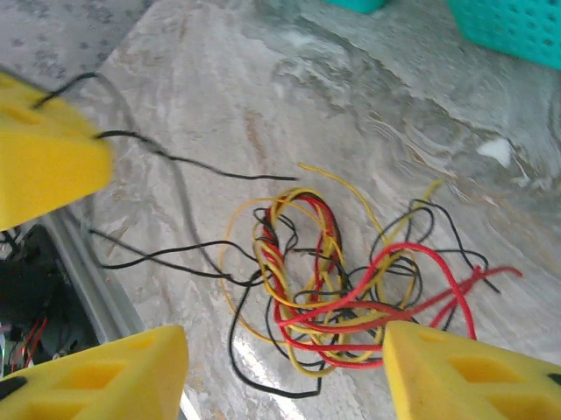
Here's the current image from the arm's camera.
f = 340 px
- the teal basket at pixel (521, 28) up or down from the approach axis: up
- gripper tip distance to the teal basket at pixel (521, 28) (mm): 242
